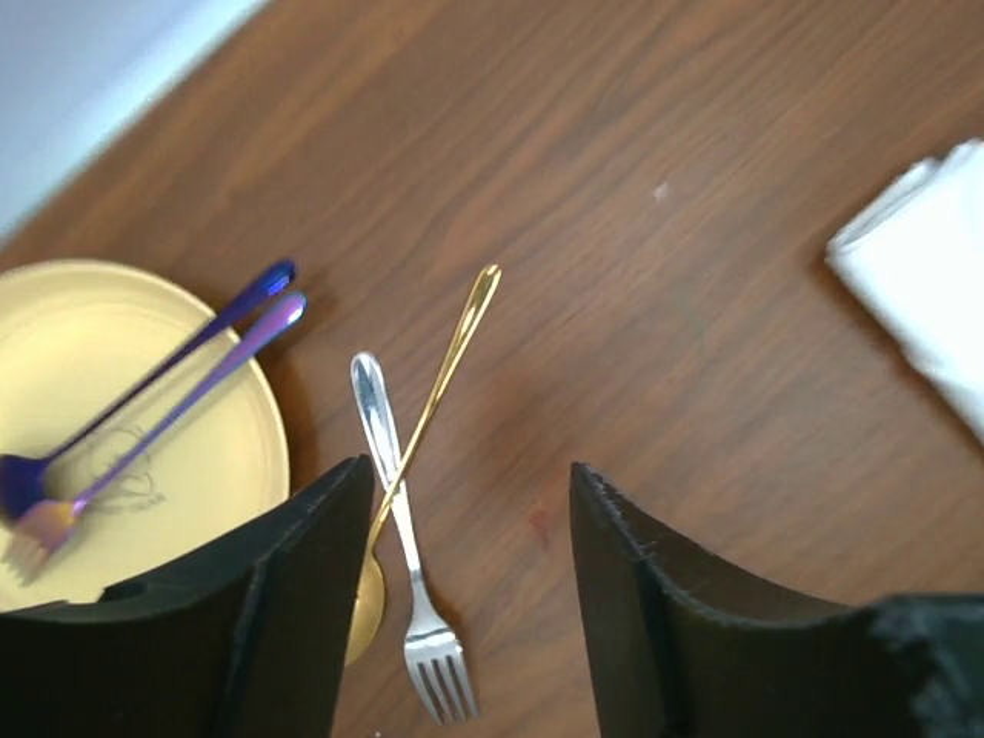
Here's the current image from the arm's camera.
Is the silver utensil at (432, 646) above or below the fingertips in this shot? The silver utensil at (432, 646) appears below the fingertips in the shot.
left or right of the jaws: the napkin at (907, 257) Right, judging by the image.
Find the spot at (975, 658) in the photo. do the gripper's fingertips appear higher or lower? In the photo, the gripper's fingertips appear higher than the spot at (975, 658).
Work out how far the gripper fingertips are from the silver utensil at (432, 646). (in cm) Approximately 18.0 centimeters.
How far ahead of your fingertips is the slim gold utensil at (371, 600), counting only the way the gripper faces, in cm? Close to 3.2 centimeters.
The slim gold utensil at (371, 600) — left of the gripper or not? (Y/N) Y
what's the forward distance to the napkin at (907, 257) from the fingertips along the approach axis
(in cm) That'd be 13.3 centimeters.
